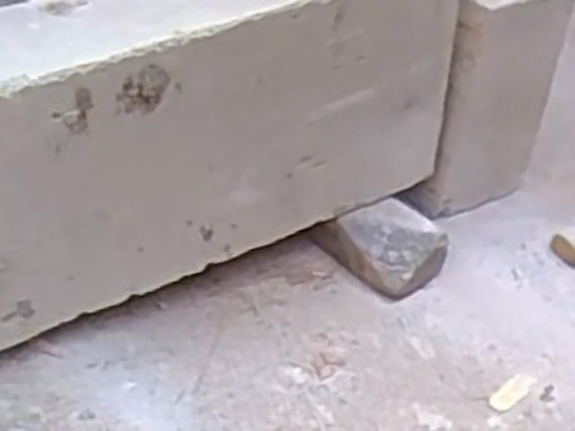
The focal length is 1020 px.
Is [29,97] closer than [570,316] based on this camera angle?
Yes

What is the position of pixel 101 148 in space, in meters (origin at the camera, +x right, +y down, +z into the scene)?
(-0.118, -0.043, 0.641)

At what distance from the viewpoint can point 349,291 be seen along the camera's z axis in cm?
79.9

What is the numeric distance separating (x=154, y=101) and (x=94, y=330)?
0.602 ft

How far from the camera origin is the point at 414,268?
0.79 m

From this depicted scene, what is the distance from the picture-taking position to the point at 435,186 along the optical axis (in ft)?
2.79

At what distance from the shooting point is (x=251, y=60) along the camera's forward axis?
67.1cm

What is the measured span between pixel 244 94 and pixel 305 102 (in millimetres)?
56

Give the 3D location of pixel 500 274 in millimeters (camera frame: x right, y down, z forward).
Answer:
(168, 47, 825)

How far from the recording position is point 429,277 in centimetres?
80.2

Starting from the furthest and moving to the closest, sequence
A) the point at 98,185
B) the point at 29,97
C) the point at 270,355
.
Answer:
1. the point at 270,355
2. the point at 98,185
3. the point at 29,97

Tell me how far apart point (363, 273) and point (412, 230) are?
1.98 inches

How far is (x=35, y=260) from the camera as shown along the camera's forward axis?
66.0cm

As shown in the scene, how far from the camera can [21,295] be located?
66.8 centimetres

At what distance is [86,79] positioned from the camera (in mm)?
607

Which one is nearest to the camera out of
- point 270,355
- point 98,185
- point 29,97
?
point 29,97

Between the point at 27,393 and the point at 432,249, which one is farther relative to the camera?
the point at 432,249

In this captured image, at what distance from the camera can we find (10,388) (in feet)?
2.25

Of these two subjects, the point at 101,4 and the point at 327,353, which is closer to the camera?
the point at 101,4

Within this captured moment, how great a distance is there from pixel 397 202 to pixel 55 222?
0.29 meters

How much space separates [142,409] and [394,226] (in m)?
0.25

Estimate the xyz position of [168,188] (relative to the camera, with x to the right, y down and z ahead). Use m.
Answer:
(-0.080, -0.018, 0.684)

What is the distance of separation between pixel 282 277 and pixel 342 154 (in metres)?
0.11
